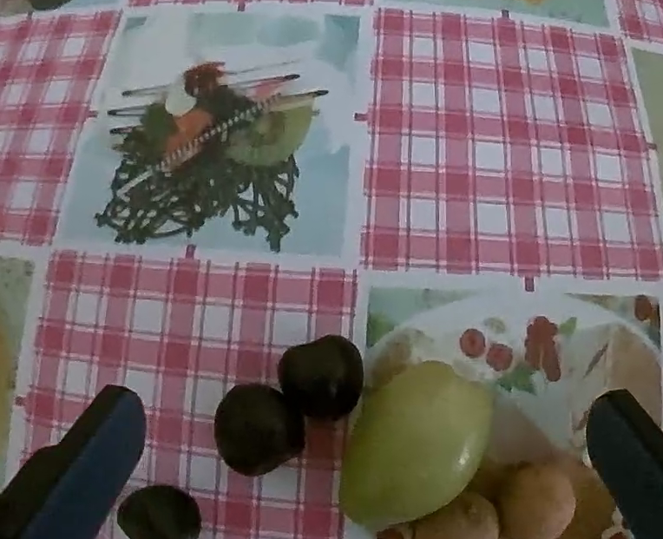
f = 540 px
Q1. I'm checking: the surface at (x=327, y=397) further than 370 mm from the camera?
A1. No

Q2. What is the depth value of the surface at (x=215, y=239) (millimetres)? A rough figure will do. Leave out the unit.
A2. 191

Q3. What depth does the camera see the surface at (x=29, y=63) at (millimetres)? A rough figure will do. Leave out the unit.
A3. 220

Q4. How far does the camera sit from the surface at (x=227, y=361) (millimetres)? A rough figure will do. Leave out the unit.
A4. 179

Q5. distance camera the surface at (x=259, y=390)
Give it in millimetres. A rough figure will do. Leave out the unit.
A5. 159

